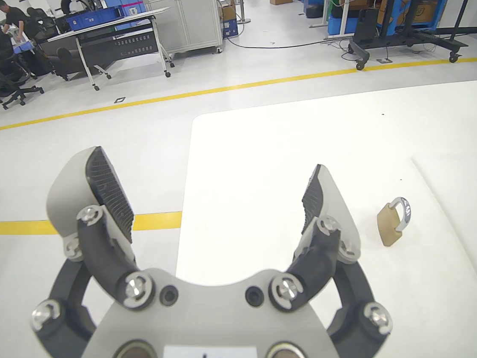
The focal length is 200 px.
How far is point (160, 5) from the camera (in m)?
2.722
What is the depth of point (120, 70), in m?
3.279
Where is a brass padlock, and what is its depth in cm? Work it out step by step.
Location: (391, 226)
Opposite edges: (381, 209), (403, 229)
Apparent size = sqrt((403 - 381)^2 + (229 - 209)^2) = 30 px
Physical size ≈ 3.6 cm
Distance = focal length * physical size / apparent size = 200 * 3.6 / 30 = 24.0 cm
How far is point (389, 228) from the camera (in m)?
0.238
